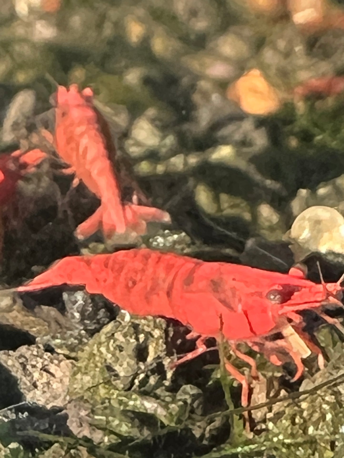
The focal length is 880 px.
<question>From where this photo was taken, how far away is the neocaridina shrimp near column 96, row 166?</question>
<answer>0.08 m</answer>
